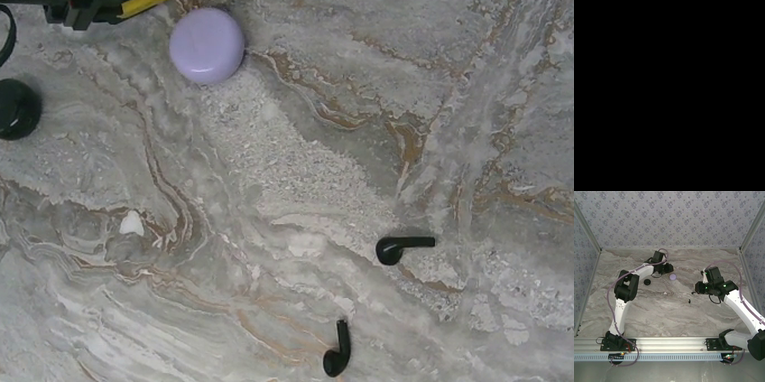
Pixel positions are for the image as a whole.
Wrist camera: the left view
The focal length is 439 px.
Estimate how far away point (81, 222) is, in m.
0.331
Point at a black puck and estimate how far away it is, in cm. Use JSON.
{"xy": [10, 108], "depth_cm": 34.1}
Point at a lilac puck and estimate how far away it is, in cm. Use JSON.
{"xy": [206, 45], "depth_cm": 28.5}
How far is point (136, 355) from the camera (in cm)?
30.3
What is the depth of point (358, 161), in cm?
26.5
